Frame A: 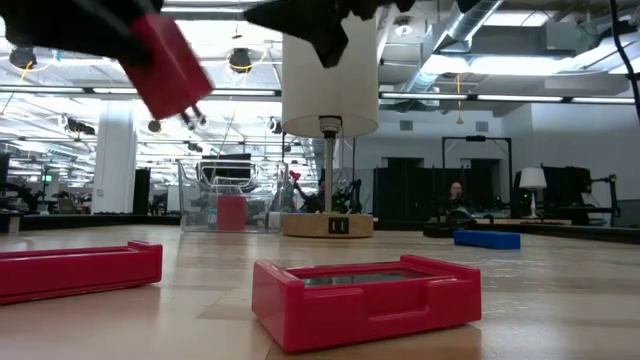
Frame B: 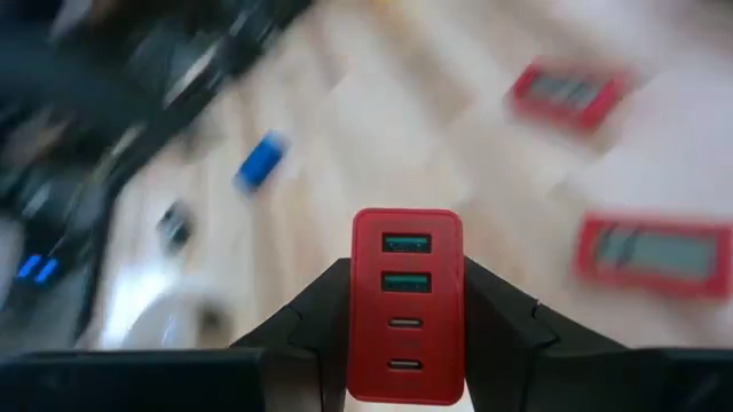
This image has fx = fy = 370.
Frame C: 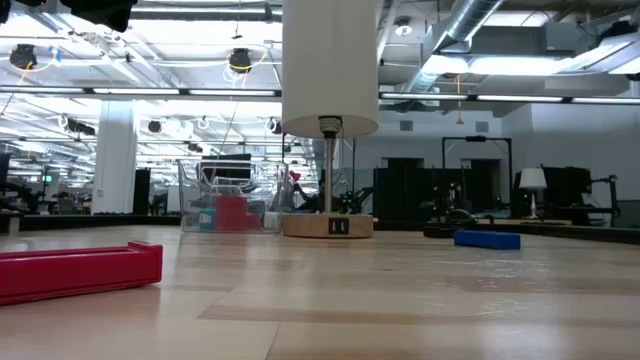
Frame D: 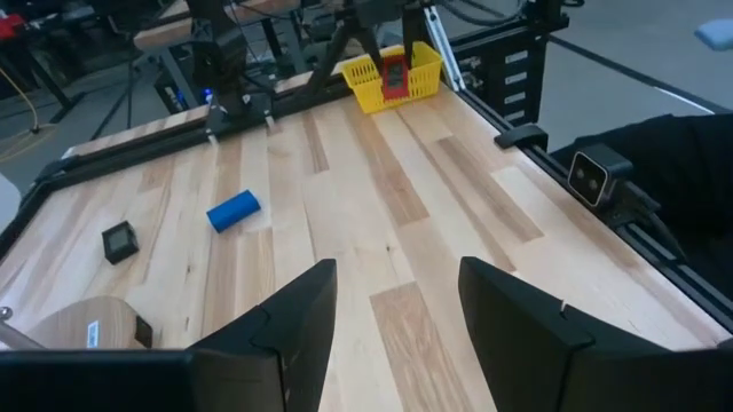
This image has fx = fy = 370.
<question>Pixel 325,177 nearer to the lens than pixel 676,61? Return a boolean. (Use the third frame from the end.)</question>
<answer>false</answer>
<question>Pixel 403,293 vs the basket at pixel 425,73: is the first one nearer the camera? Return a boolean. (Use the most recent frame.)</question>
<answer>true</answer>
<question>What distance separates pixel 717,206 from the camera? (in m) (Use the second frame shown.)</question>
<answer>I'd say 0.184 meters.</answer>
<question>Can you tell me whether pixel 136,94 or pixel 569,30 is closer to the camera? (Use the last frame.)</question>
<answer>Pretty sure it's pixel 569,30.</answer>
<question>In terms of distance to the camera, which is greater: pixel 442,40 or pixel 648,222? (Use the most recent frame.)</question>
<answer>Pixel 442,40 is farther.</answer>
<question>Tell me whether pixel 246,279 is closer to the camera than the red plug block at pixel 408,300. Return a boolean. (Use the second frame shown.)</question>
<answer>false</answer>
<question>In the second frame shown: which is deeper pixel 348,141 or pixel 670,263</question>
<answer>Pixel 348,141 is more distant.</answer>
